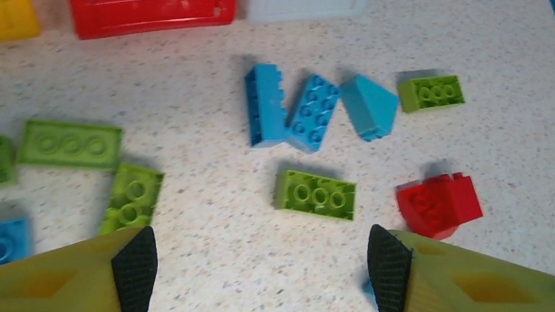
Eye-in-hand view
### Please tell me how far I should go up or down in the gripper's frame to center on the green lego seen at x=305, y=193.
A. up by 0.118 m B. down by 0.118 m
B. down by 0.118 m

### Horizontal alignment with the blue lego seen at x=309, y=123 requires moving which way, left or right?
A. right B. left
A. right

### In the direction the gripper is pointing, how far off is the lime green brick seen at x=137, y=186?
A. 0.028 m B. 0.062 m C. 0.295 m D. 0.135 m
D. 0.135 m

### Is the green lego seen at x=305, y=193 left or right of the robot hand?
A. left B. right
B. right

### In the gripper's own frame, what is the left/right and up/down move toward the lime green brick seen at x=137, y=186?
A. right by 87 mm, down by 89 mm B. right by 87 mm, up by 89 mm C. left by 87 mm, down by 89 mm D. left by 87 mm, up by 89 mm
C. left by 87 mm, down by 89 mm

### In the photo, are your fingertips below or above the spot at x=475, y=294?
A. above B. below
A. above

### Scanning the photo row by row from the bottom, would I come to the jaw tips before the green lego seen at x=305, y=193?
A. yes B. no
A. yes

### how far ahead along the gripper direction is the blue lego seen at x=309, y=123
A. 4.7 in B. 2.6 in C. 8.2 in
C. 8.2 in

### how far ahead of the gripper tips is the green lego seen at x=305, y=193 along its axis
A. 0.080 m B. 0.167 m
B. 0.167 m

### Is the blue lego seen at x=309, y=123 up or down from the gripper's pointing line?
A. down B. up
A. down

